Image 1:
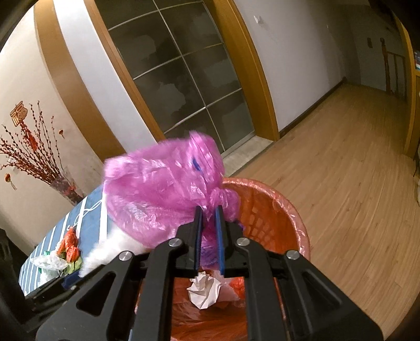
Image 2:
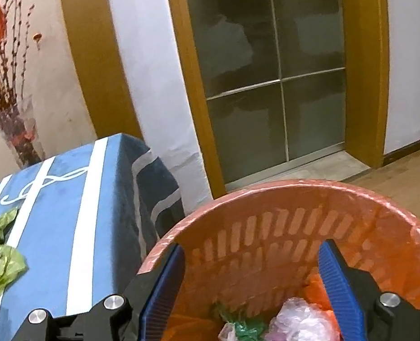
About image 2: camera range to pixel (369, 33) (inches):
44.0
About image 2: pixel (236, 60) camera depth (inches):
49.9
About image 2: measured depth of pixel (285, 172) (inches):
63.8
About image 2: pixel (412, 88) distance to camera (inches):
50.4
